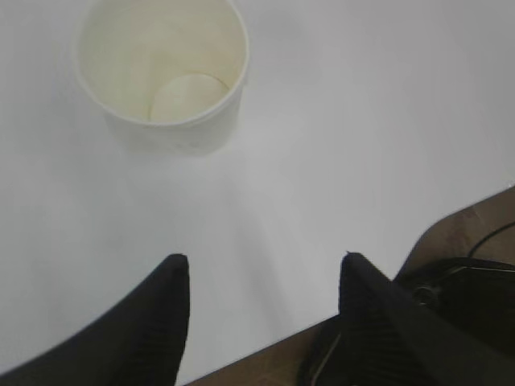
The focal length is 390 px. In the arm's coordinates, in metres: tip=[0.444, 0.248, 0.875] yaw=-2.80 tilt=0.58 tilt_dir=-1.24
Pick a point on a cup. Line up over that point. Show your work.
Cup: pixel (162, 63)
Where the gripper would land: (260, 275)
Offset right in the picture ≈ -0.057 m
Offset up in the picture ≈ 0.117 m
Picture right, in the arm's axes = (cos(yaw), sin(yaw)) = (cos(-2.80), sin(-2.80)) = (-0.942, -0.335)
Picture up, in the arm's axes = (-sin(yaw), cos(yaw)) = (0.335, -0.942)
Move = offset right · picture right + offset up · picture up = -0.057 · (-0.942, -0.335) + 0.117 · (0.335, -0.942) = (0.093, -0.091) m
Goal = tip + move = (0.444, 0.248) + (0.093, -0.091) = (0.537, 0.157) m
Length of the move = √(0.093² + (-0.091)²) = 0.130 m
Lined up to begin with (within 0.02 m)? 0.130 ≥ 0.02, so no
